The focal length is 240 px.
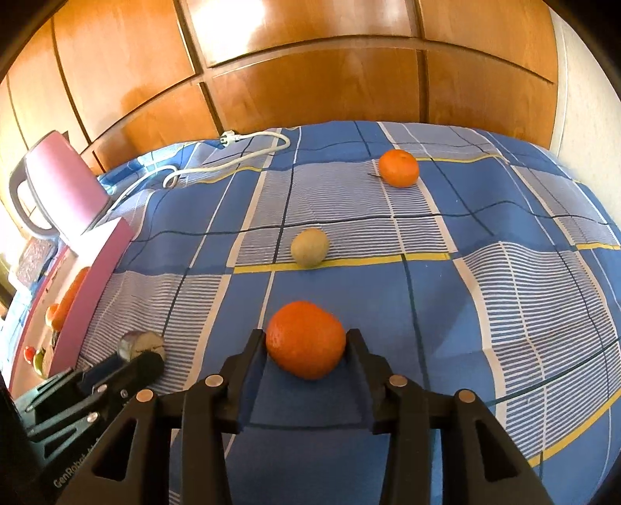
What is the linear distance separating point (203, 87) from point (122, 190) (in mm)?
293

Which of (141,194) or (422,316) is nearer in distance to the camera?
(422,316)

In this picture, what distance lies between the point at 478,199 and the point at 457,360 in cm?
16.7

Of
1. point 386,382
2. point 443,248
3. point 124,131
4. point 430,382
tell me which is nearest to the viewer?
point 386,382

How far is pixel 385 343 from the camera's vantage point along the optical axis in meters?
0.12

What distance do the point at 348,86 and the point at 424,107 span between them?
145mm

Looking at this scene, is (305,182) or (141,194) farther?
(141,194)

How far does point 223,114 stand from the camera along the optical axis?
36.5 cm

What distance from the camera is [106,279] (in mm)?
202

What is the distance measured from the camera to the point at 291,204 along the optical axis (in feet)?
0.73

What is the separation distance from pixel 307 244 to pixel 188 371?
0.375 feet

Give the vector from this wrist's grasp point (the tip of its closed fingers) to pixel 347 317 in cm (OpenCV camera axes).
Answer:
(2.4, -0.9, 0.7)

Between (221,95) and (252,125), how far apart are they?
89mm

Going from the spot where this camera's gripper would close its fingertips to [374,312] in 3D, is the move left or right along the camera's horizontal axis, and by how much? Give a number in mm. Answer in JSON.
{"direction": "right", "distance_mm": 40}

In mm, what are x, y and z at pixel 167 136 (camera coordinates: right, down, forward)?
(-295, -287, 389)

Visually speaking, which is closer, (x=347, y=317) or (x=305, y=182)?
(x=347, y=317)

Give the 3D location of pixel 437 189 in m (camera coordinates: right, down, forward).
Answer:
(0.130, -0.080, 0.200)

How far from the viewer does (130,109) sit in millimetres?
322

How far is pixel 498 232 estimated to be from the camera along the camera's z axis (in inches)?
5.81

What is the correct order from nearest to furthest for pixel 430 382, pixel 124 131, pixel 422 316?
pixel 430 382 < pixel 422 316 < pixel 124 131

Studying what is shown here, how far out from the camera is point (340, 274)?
0.522 feet

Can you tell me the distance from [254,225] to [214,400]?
16.9cm

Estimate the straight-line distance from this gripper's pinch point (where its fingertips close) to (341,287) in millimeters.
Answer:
41

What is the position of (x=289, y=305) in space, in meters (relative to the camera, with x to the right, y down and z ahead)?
(-0.007, 0.017, 0.114)

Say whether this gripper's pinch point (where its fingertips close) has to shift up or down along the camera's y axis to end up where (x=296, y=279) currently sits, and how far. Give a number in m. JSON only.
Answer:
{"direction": "up", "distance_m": 0.031}

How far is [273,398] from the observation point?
0.365 feet

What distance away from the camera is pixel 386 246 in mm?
167
